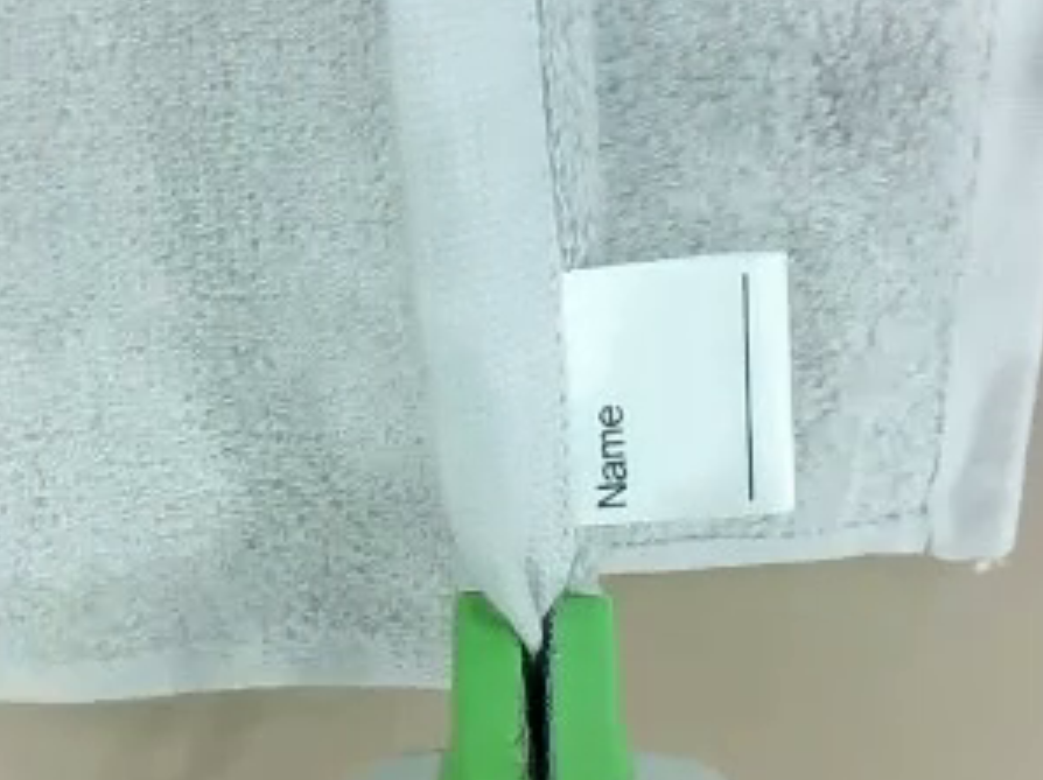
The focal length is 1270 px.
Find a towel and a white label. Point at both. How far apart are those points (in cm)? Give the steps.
Towel: pixel (302, 50), depth ≈ 17.6 cm
White label: pixel (677, 348), depth ≈ 18.2 cm
Difference in the image plane ≈ 6.8 cm
Depth difference = 18.2 − 17.6 = 0.6 cm
Total distance = √(difference in the image plane² + depth difference²) = √(6.8² + 0.6²) = 6.8 cm
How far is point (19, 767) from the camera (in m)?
0.216
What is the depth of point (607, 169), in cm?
18.9
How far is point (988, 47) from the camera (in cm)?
18.8
